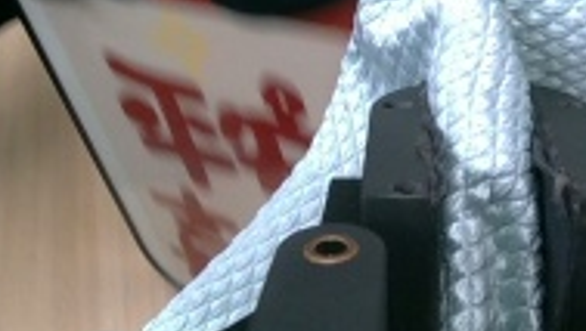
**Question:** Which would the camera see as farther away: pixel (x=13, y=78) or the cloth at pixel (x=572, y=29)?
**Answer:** pixel (x=13, y=78)

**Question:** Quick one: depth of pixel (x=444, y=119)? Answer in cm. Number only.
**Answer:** 8.5

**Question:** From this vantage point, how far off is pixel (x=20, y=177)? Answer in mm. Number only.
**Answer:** 405

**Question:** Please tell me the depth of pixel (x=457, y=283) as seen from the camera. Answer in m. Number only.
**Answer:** 0.078

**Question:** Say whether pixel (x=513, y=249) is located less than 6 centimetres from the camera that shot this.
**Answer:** No

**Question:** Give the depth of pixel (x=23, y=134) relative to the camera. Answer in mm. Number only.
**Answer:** 425

